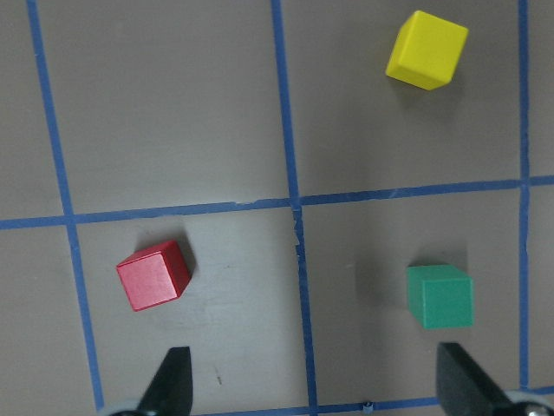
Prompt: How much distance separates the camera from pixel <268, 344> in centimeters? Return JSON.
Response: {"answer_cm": 45}

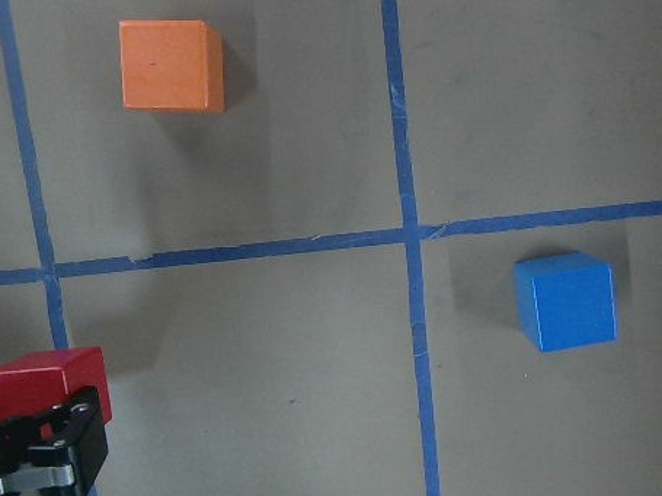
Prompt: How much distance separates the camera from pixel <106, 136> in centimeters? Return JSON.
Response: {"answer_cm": 45}

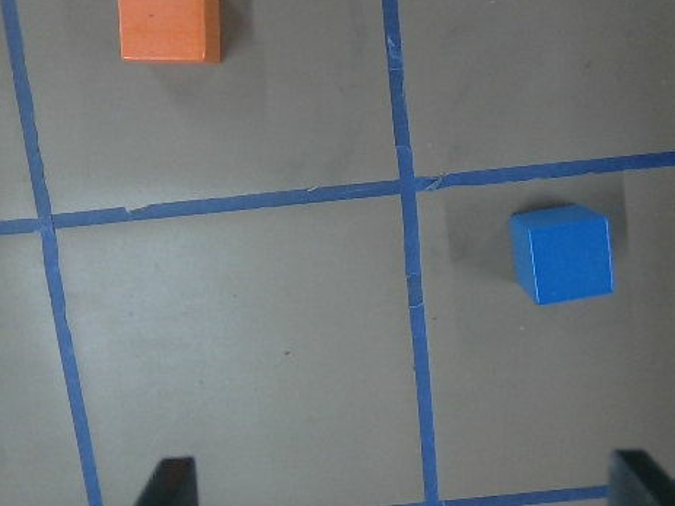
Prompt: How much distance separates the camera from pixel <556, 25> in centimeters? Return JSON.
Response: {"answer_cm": 43}

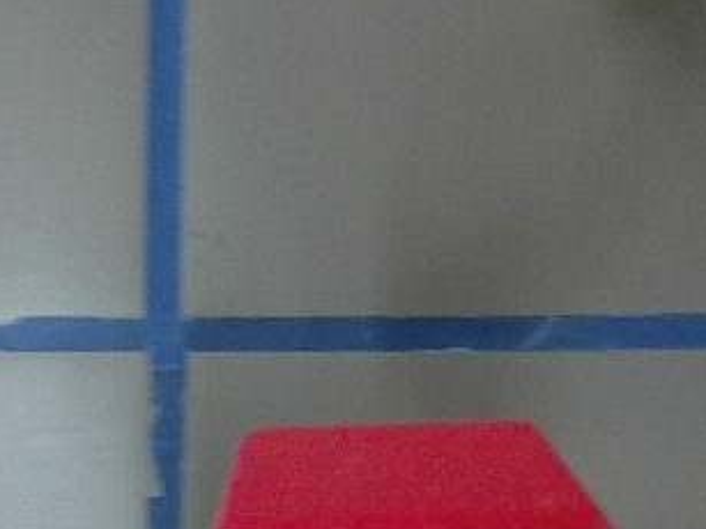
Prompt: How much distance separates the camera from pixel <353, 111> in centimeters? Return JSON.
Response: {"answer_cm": 29}

